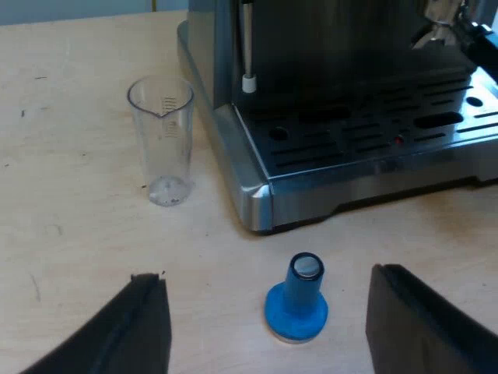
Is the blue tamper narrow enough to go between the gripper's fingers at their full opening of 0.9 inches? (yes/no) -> No
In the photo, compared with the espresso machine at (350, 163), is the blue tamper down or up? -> Down
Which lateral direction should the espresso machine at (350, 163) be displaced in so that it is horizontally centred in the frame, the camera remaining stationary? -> Left
